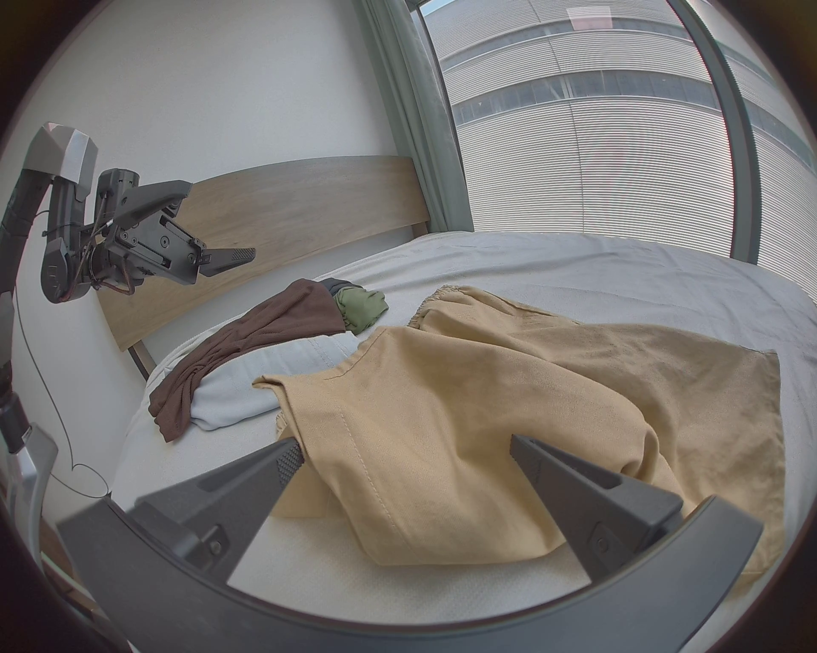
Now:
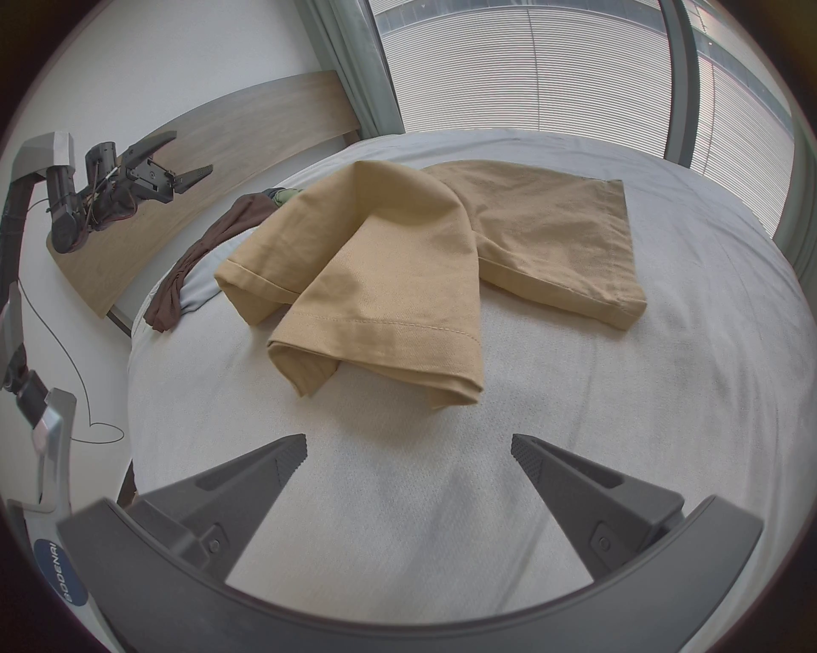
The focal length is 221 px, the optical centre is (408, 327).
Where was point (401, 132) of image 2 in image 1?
[470, 229]
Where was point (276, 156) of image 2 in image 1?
[344, 237]
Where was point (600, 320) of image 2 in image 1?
out of view
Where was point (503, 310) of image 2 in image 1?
out of view
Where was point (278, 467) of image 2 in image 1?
on the gripper
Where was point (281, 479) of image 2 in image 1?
on the gripper
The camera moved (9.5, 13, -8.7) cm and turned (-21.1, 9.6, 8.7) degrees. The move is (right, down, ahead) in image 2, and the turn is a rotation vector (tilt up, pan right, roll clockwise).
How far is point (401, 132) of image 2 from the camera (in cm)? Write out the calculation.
Same point in image 1: (470, 229)
Lens distortion: too large to triangulate
Depth ≈ 94.6 cm
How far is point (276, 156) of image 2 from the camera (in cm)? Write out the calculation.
Same point in image 1: (344, 237)
Lens distortion: too large to triangulate
Depth ≈ 71.7 cm
